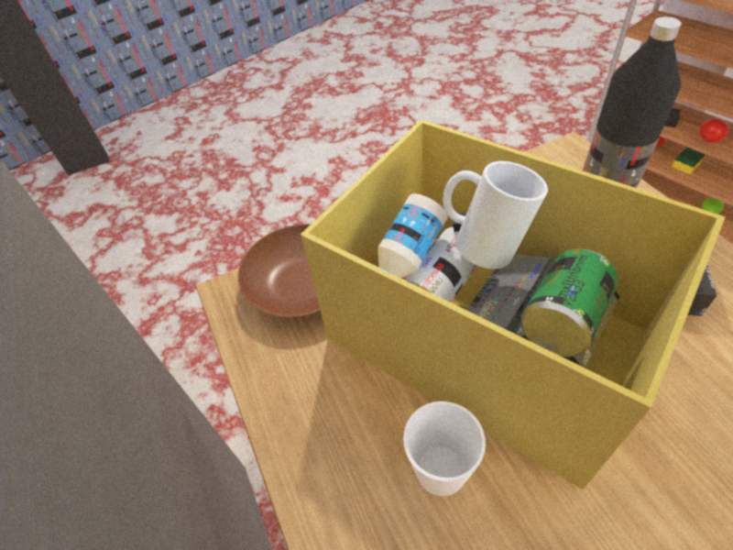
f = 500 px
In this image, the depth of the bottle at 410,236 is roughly 61.1 cm.
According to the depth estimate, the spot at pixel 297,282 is 80.3 cm from the camera.
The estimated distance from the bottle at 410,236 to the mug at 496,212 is 10.8 cm.
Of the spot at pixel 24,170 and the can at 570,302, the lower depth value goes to the can at 570,302.
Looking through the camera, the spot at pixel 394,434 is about 63.4 cm away.
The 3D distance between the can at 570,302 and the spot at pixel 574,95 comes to 223.6 cm.
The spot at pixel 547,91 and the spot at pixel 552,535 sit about 233.6 cm from each other.
